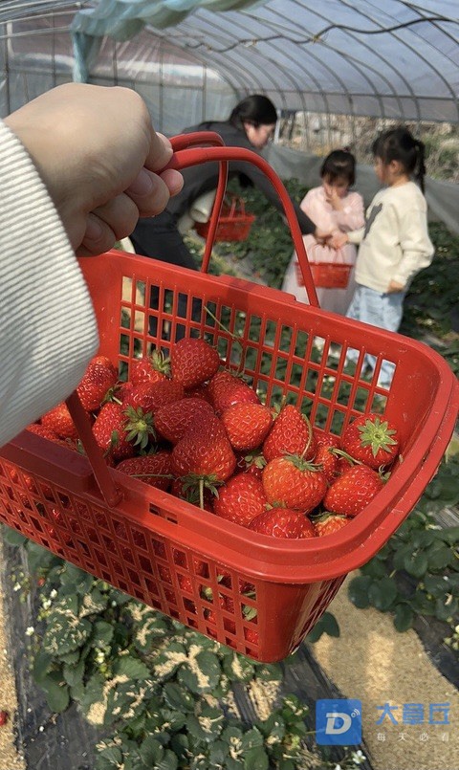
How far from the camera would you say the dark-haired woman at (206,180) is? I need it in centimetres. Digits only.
297.8
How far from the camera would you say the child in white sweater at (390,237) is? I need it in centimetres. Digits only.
321.5
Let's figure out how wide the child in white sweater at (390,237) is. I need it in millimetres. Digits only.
367
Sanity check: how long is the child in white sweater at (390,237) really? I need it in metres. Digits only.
0.978
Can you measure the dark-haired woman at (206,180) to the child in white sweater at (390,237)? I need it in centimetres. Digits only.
75.5
